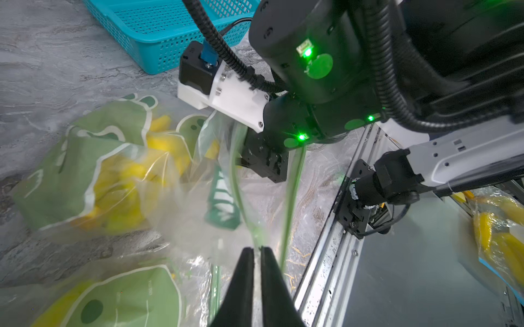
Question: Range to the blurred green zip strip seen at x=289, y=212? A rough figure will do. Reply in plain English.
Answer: The blurred green zip strip seen at x=289, y=212 sits 356 mm from the camera.

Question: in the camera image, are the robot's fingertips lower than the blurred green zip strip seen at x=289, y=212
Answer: Yes.

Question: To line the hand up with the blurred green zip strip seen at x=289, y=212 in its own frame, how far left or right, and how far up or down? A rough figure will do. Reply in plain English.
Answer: The alignment correction needed for the blurred green zip strip seen at x=289, y=212 in the gripper's frame is 60 mm right and 167 mm down.

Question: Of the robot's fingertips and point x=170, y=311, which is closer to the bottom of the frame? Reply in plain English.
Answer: Point x=170, y=311 is closer to the bottom edge than the robot's fingertips.

